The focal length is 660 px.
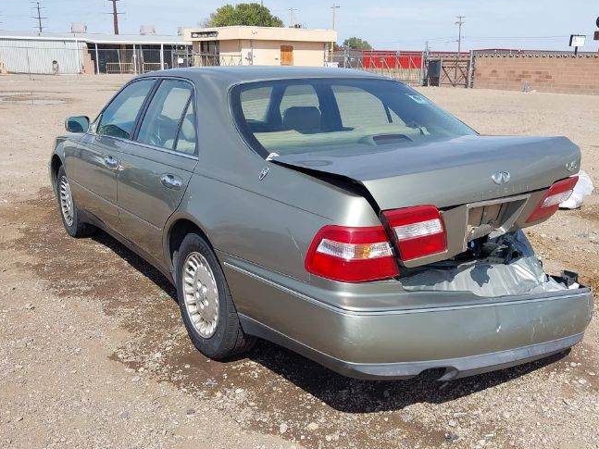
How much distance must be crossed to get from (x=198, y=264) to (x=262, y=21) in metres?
78.7

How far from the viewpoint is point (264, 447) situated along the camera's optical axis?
3.02 metres

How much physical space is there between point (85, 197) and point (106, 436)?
2800 mm

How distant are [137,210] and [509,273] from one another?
7.88 feet

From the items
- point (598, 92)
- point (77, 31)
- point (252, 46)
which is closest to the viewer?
point (598, 92)

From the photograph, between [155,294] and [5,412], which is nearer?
[5,412]

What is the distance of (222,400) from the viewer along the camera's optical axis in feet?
11.2

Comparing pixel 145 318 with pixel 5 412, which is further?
pixel 145 318

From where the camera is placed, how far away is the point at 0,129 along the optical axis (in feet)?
48.9

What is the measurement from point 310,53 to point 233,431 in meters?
49.3

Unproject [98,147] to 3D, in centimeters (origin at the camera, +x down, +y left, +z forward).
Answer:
(-59, 156, 509)

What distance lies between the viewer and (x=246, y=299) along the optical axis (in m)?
3.30

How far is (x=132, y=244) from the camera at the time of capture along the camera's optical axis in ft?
15.4

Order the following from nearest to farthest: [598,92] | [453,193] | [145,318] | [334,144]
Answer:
[453,193], [334,144], [145,318], [598,92]

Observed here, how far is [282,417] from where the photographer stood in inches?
129

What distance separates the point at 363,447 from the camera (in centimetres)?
304

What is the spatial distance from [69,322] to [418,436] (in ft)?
8.12

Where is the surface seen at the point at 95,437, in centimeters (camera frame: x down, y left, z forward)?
(101, 97, 308)

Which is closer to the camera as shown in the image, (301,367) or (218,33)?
(301,367)

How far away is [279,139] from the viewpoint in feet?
11.6

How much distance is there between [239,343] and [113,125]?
7.65ft

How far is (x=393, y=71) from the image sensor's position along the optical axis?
43434 millimetres

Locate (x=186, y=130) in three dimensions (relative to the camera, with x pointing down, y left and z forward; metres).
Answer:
(-0.56, 0.68, 3.96)
